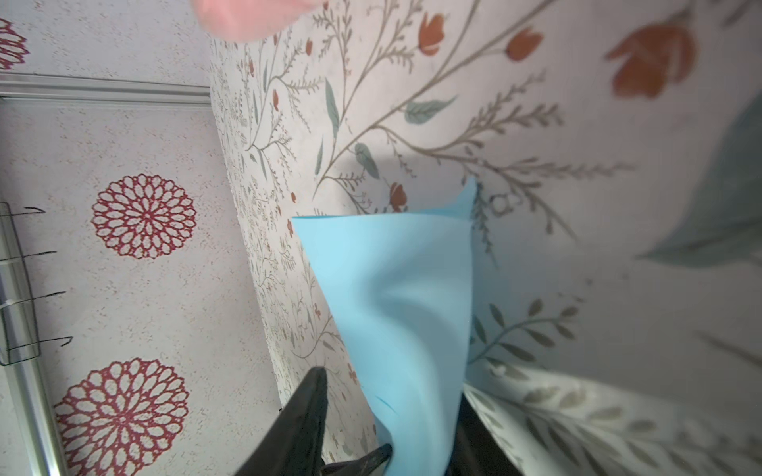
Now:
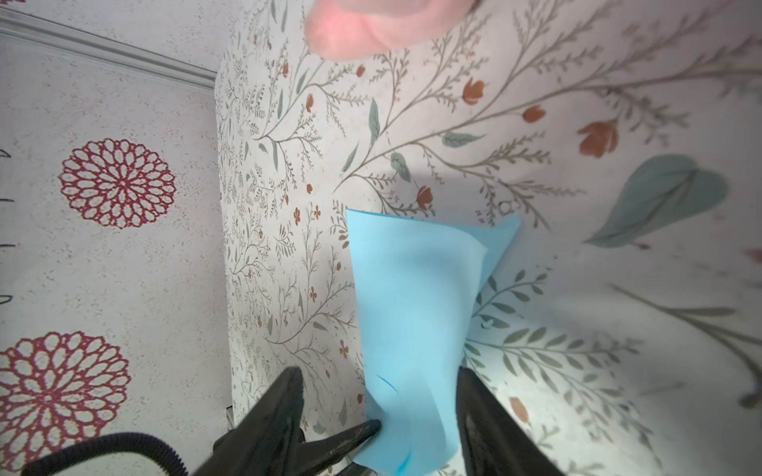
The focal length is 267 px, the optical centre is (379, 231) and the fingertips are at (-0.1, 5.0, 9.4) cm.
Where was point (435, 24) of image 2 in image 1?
out of view
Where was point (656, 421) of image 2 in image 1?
out of view
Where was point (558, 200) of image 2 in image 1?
[583, 185]
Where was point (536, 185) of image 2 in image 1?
[542, 165]
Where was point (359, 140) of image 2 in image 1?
[323, 134]
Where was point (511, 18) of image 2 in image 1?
out of view
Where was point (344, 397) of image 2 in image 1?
[361, 424]
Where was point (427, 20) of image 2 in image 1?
out of view
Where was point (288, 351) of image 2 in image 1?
[310, 366]
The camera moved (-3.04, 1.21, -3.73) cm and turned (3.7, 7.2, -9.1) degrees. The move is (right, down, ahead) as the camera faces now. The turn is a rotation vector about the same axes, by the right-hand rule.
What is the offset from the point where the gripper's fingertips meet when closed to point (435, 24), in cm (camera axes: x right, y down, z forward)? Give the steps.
In image 1: out of view, so can't triangulate
Estimated depth ≈ 10.9 cm
Right of the camera ≈ 2.3 cm
Down from the camera ≈ -7.9 cm
From the fingertips = (right, down, depth) - fingertips = (2.3, -7.9, 10.9) - (-0.1, 5.0, 9.4) = (2.4, -12.9, 1.5) cm
Between the fingers? no
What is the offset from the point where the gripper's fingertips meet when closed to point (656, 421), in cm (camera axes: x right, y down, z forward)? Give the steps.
In image 1: out of view, so can't triangulate
Estimated depth ≈ 8.3 cm
Right of the camera ≈ 8.7 cm
Down from the camera ≈ 5.6 cm
From the fingertips = (right, down, depth) - fingertips = (8.7, 5.6, 8.3) - (-0.1, 5.0, 9.4) = (8.8, 0.6, -1.1) cm
Between the fingers? no
